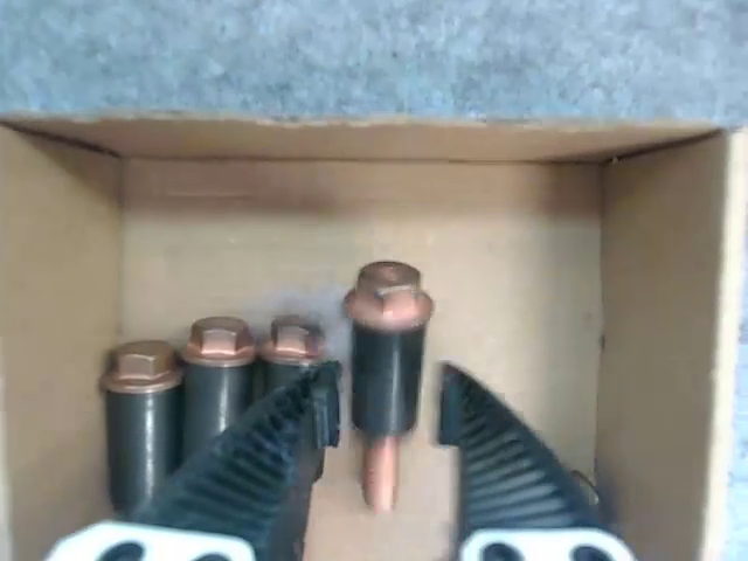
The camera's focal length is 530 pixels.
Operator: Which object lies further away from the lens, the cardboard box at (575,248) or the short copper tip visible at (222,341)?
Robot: That's the cardboard box.
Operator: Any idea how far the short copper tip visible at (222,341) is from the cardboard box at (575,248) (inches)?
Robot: Best guess: 4.1 in.
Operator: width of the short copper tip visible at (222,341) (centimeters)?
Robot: About 1.6 cm, judging by the image.
